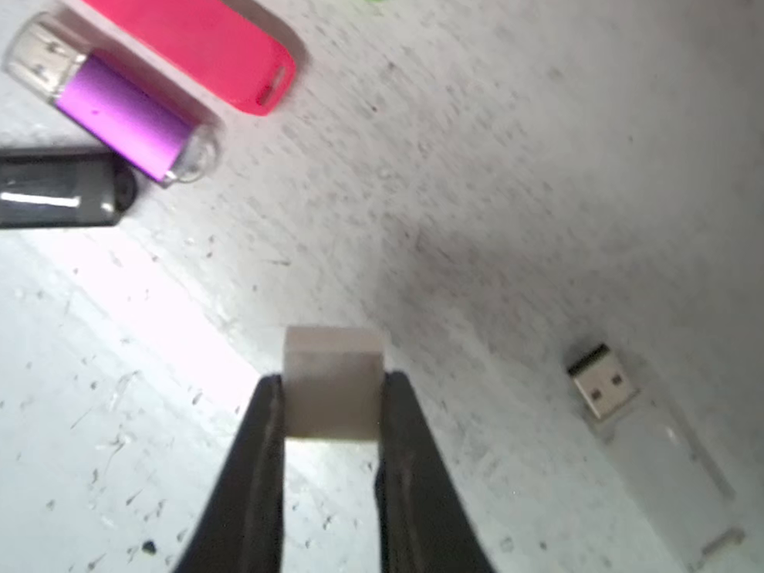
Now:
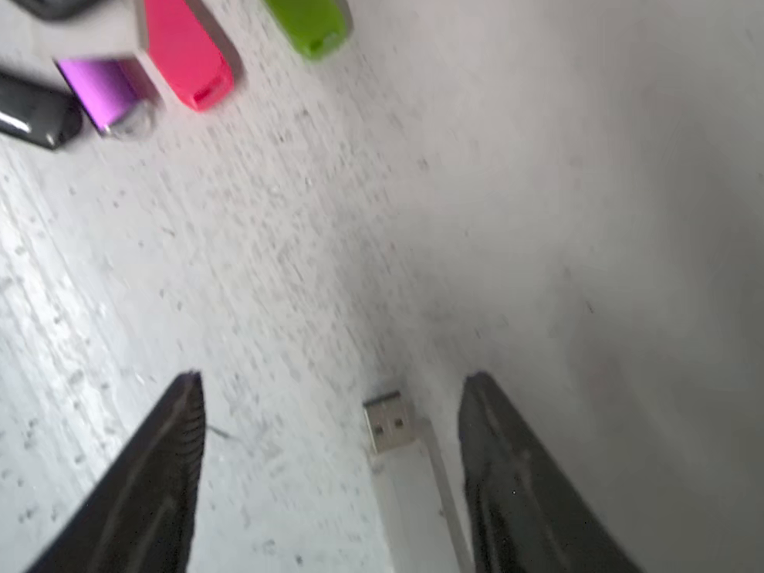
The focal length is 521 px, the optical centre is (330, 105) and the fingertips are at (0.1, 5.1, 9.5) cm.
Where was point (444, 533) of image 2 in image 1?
[702, 476]
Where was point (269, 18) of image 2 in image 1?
out of view
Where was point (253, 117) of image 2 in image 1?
[331, 96]
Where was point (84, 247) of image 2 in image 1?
[193, 312]
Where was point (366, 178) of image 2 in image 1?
[490, 116]
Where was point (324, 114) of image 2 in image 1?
[415, 60]
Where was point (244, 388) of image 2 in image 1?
[425, 399]
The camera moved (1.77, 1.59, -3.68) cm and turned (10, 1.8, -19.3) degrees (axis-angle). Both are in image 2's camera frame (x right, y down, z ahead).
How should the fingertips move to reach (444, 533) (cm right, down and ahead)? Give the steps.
Same point in image 1: (702, 476)
Lens distortion: small
Without the rotation = (702, 476) rotated by (-10, -1.8, 19.3) degrees = (561, 749)
Disparity in y = 749 − 533 = 216 px
Pixels from centre = 749 − 105 = 644 px
Depth = (focal length × move down − pixels from centre × move ahead) ÷ disparity = (521 × 1.59 − 644 × (-3.68)) ÷ 216 = (828.39 − (-2369.92)) ÷ 216 = 3198.31 ÷ 216 = 14.8 cm
Right of the camera ≈ 3.2 cm
Down from the camera ≈ 11.4 cm
From the fingertips = (right, down, depth) − fingertips = (3.2, 11.4, 14.8) − (0.1, 5.1, 9.5) = (3.1, 6.3, 5.3) cm
Would the fingertips close on that exact spot? no
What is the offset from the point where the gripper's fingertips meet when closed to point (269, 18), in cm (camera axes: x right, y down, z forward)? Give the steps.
Same point in image 1: out of view, so can't triangulate
Depth by eye ≈ 17.0 cm
Right of the camera ≈ -2.0 cm
Down from the camera ≈ -2.6 cm
From the fingertips = (right, down, depth) − fingertips = (-2.0, -2.6, 17.0) − (0.1, 5.1, 9.5) = (-2.1, -7.7, 7.5) cm
Would the fingertips close on that exact spot? no
